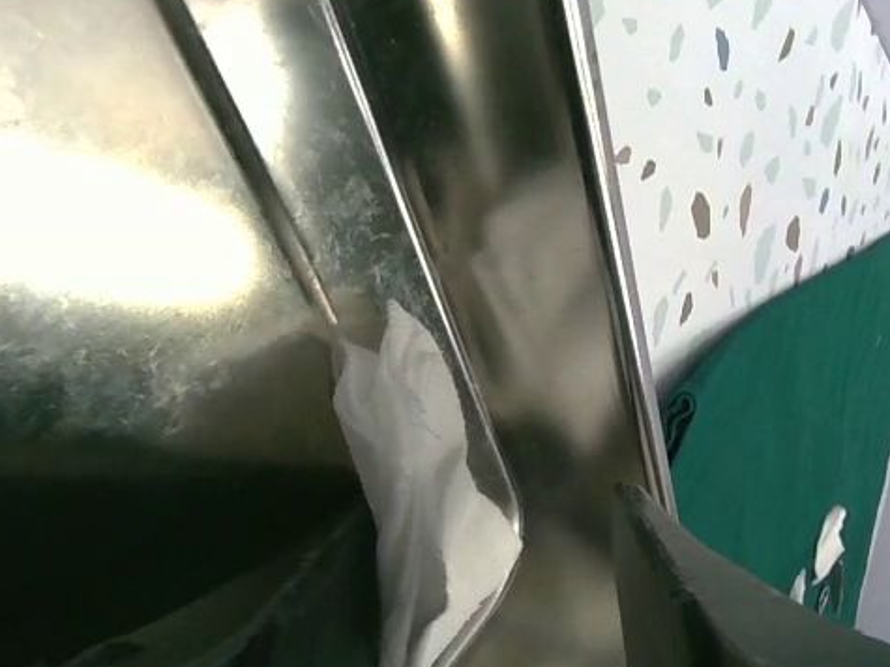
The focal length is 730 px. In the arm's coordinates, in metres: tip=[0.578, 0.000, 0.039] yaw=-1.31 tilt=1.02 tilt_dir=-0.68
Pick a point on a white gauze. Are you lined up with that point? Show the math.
White gauze: pixel (411, 497)
Going straight down, the gripper lands at: (477, 482)
Error right in the image ~ -0.023 m
Error up in the image ~ 0.007 m (measured parallel to the ground, though from here the point appears below the landing spot)
Image right, in the arm's axes = (cos(yaw), sin(yaw)) = (cos(-1.31), sin(-1.31)) = (0.258, -0.966)
Image up, in the arm's axes = (-sin(yaw), cos(yaw)) = (0.966, 0.258)
Move = error right * image right + error up * image up = -0.023 * (0.258, -0.966) + 0.007 * (0.966, 0.258) = (0.001, 0.024) m
Target = tip + move = (0.578, 0.000) + (0.001, 0.024) = (0.579, 0.024) m
Length of the move = sqrt(0.001**2 + 0.024**2) = 0.024 m
Lined up (within 0.02 m)? 0.024 >= 0.02, so no
